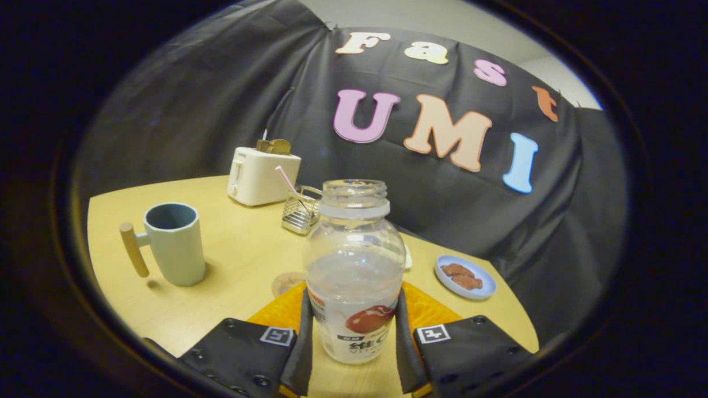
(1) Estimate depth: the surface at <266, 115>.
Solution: 42.0 inches from the camera.
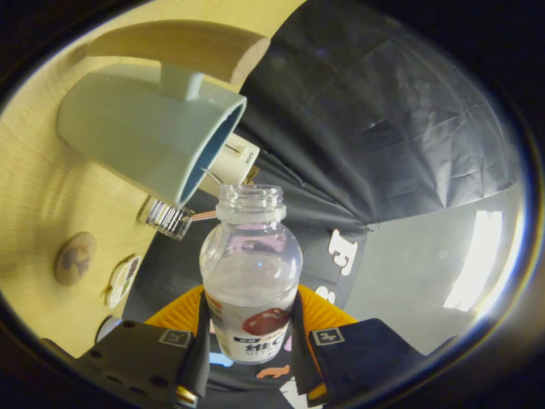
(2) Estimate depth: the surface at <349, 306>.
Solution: 46.8 inches from the camera.
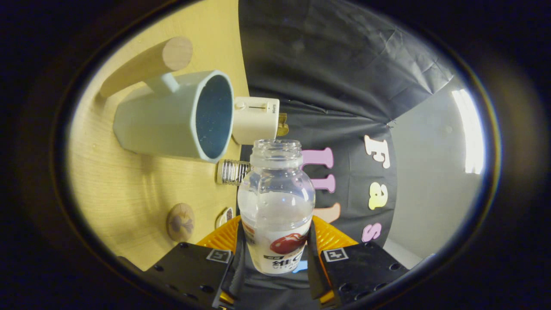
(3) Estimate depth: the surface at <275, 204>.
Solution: 3.5 inches from the camera.
